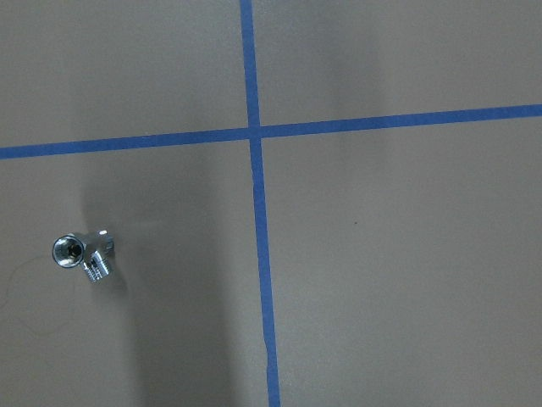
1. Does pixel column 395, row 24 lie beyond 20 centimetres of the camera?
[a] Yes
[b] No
a
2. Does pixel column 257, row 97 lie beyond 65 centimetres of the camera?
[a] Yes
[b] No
b
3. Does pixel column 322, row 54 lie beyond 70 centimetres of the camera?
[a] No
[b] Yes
a
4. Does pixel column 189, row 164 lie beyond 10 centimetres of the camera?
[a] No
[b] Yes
b
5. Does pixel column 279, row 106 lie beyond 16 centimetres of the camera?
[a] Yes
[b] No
a
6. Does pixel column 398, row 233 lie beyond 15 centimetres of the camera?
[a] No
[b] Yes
b
